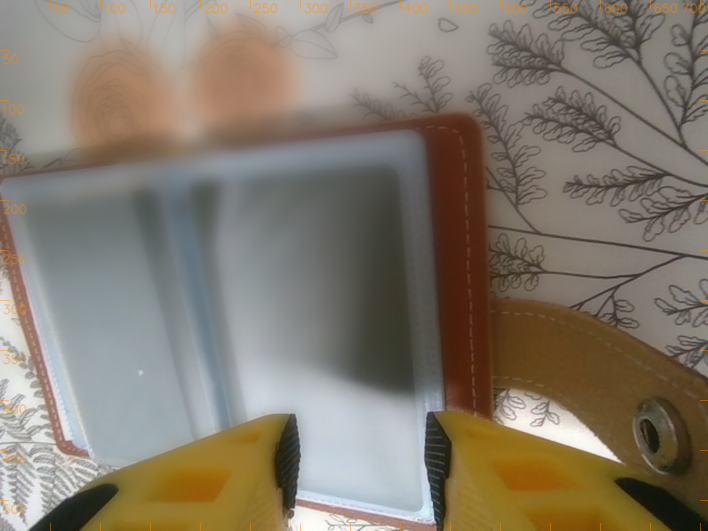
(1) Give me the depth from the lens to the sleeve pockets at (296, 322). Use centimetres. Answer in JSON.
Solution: {"result_cm": 10.9}
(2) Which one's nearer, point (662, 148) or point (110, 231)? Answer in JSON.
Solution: {"result": "point (662, 148)"}
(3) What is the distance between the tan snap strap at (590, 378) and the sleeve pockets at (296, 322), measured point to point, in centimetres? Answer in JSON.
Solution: {"result_cm": 6.5}
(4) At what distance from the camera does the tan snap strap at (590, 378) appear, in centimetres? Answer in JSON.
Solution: {"result_cm": 8.2}
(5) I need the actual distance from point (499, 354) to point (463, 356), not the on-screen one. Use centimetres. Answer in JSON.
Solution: {"result_cm": 0.9}
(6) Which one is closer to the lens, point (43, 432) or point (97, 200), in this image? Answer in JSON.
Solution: {"result": "point (97, 200)"}
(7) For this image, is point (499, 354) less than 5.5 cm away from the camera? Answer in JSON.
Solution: {"result": false}
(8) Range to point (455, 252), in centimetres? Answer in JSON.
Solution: {"result_cm": 9.3}
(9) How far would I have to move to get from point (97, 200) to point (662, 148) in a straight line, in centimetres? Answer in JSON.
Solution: {"result_cm": 13.5}
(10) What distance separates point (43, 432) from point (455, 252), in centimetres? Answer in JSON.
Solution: {"result_cm": 18.7}
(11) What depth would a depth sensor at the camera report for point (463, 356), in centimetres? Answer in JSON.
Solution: {"result_cm": 9.8}
